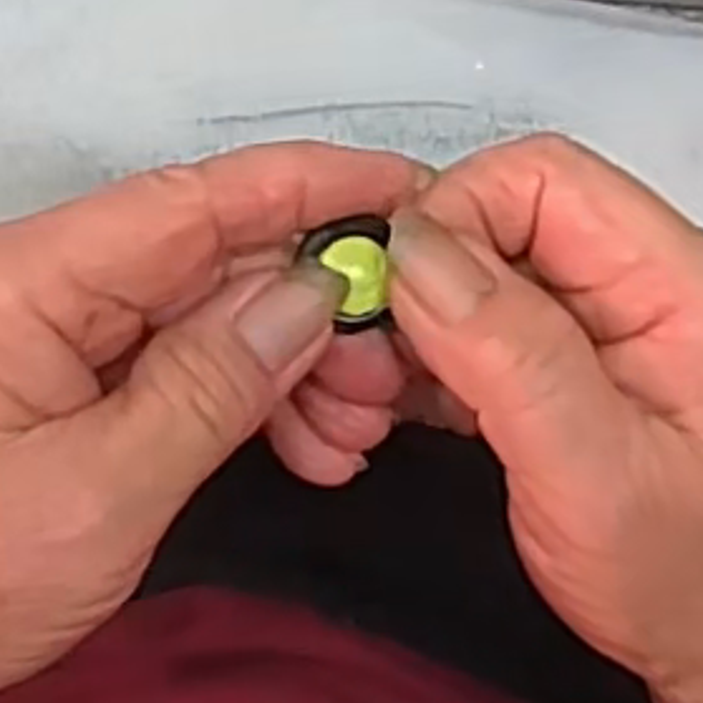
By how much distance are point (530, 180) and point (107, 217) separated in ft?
0.233

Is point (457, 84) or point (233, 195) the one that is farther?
point (457, 84)

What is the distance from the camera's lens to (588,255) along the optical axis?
236 mm

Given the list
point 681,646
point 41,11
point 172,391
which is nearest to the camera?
point 172,391

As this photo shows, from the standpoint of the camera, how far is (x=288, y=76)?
0.961 ft

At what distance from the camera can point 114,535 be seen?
21.7 centimetres

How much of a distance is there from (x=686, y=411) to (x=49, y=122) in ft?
0.444

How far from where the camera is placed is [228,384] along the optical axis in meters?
0.228

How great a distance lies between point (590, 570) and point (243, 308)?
0.230ft

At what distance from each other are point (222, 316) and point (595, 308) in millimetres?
62

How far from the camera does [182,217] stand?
0.221 meters

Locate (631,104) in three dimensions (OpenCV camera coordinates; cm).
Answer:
(6.0, -5.4, 31.2)

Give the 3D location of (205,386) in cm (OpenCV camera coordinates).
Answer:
(-2.3, 0.6, 22.6)

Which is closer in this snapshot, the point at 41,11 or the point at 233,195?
the point at 233,195

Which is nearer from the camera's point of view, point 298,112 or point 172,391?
point 172,391

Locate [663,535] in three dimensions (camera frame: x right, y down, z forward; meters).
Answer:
(0.049, 0.029, 0.235)

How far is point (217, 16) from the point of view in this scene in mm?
289

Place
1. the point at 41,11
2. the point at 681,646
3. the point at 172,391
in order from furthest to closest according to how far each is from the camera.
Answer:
the point at 41,11 > the point at 681,646 > the point at 172,391

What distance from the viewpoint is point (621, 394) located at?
23.8 centimetres

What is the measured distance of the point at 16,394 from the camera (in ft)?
0.702

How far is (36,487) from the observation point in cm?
21.1

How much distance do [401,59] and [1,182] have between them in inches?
3.47

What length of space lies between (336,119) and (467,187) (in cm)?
6.3
